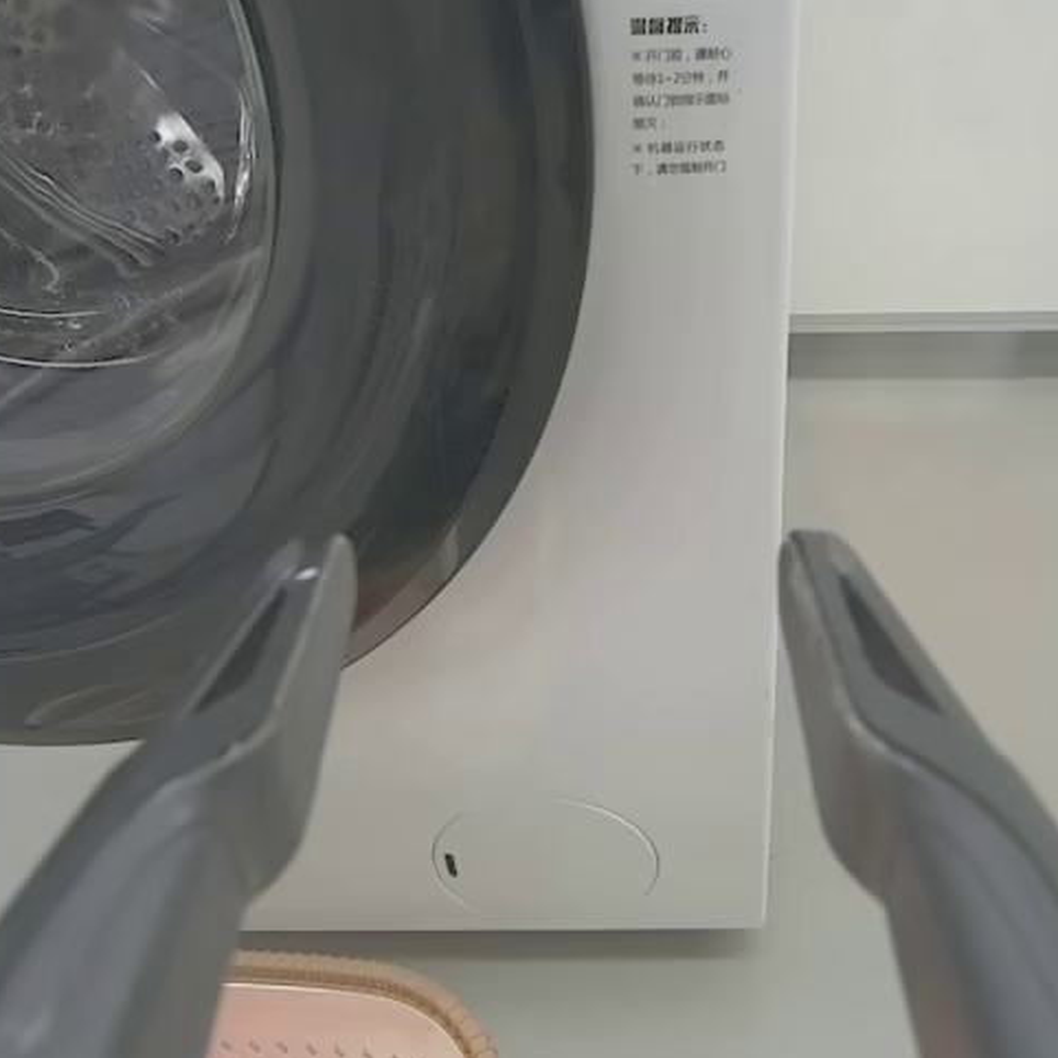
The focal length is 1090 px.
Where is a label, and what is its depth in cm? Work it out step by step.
Location: (677, 91)
Endpoints: (620, 94), (738, 94)
Size in pixels = 738 - 620 = 118 px
Actual size ~ 3.7 cm
Distance = focal length * actual size / size in pixels = 1090 * 3.7 / 118 = 34.2 cm
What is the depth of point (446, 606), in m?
0.453
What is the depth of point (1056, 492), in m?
0.925
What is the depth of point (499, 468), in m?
0.366
